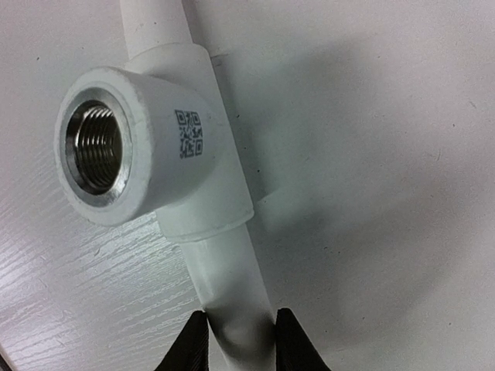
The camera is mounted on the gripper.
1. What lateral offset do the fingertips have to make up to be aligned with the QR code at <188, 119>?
left 1.5 centimeters
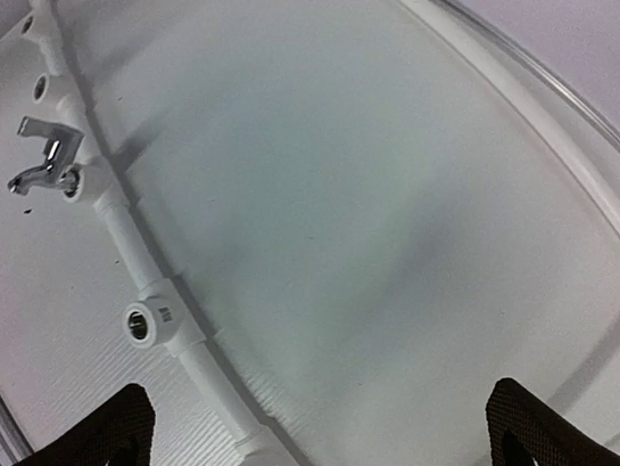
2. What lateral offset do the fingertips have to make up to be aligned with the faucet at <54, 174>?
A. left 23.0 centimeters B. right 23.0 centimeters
A
